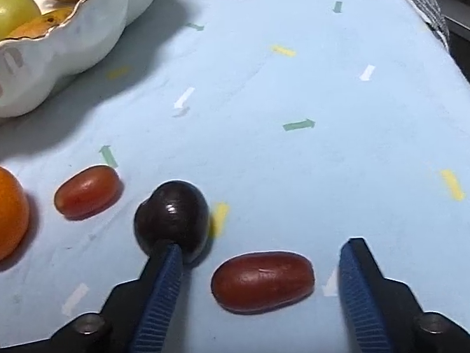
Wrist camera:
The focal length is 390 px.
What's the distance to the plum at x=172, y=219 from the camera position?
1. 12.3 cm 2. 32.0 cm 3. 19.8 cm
1
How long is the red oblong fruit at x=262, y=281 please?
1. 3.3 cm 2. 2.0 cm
1
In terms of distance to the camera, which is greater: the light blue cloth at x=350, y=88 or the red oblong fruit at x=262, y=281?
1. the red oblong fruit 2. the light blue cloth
2
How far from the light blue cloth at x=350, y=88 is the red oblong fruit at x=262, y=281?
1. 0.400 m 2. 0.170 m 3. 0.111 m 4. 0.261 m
3
